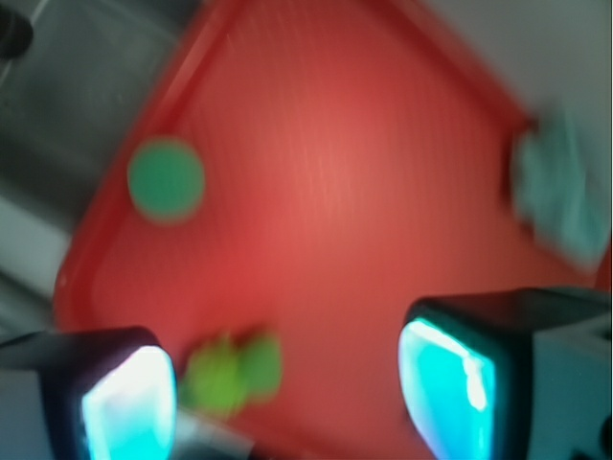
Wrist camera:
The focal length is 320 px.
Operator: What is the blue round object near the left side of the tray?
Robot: It's green, not blue.
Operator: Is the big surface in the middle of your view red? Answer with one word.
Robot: Yes
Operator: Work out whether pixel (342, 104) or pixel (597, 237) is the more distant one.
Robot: pixel (597, 237)
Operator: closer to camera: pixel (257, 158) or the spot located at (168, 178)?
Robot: spot located at (168, 178)
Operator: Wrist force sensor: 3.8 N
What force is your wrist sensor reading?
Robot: My wrist sensor is reading 3.8 N.
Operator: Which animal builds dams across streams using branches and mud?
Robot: Beavers build dams across streams using branches and mud.
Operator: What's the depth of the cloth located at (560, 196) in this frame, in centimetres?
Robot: 22.6
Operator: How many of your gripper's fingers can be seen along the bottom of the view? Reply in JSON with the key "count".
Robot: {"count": 2}
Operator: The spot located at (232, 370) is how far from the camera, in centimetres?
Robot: 20.0
